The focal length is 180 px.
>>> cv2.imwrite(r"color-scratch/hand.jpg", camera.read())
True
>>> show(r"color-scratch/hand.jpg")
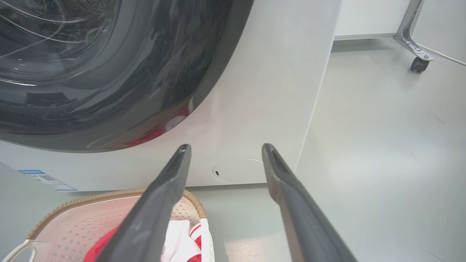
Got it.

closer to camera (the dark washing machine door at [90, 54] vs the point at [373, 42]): the dark washing machine door at [90, 54]
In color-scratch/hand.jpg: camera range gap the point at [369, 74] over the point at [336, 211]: 31.5 centimetres
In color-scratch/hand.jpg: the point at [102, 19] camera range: 18.0 centimetres
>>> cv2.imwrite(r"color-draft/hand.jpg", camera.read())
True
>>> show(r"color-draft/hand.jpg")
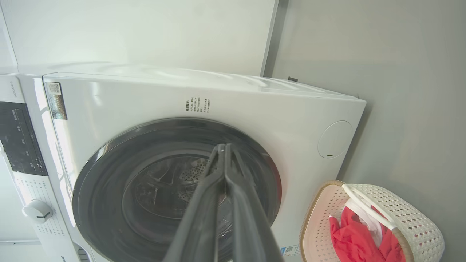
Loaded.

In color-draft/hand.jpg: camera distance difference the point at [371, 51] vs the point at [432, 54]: 14.0 centimetres
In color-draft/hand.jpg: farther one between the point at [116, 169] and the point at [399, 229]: the point at [116, 169]
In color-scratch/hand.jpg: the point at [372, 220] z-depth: 36.3 centimetres
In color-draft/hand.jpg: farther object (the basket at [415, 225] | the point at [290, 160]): the point at [290, 160]
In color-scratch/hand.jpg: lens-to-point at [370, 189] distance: 40.6 centimetres
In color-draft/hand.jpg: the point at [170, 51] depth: 85.8 centimetres
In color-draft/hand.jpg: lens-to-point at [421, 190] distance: 36.7 centimetres
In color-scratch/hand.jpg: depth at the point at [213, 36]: 18.2 centimetres
